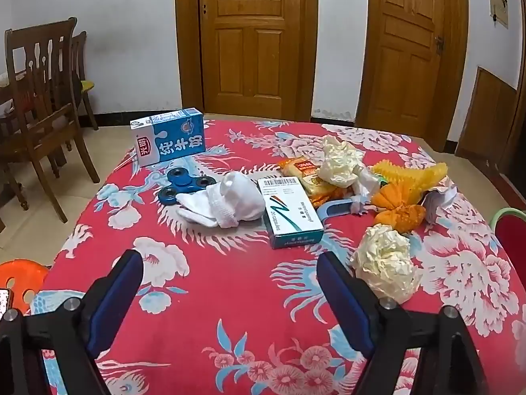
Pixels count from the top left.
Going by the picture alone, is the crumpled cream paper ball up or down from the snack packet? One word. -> Down.
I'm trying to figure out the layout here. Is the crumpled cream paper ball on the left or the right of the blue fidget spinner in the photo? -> Right.
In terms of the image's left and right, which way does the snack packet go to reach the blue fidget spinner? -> Left.
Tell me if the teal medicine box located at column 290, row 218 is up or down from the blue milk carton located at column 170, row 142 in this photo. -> Down.
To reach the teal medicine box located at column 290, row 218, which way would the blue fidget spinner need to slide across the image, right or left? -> Right.
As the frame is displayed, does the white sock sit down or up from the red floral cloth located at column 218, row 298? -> Up.
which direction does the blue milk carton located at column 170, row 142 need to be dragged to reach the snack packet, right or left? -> Right.
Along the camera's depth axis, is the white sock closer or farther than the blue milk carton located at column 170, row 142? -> Closer.
